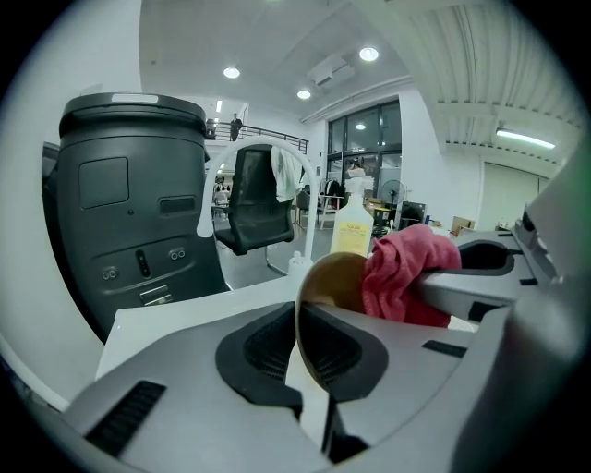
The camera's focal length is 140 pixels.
Question: Relative to point [276, 218], how far back does point [216, 136] sit?
A) 712 cm
B) 476 cm
C) 213 cm
D) 318 cm
Answer: D)

Question: Has point [278, 131] got more than 1100 cm of space between it and the camera?
A) No
B) Yes
Answer: A)

Question: What's the distance to point [164, 228] from the camera position?
A) 35 cm
B) 71 cm
Answer: A)

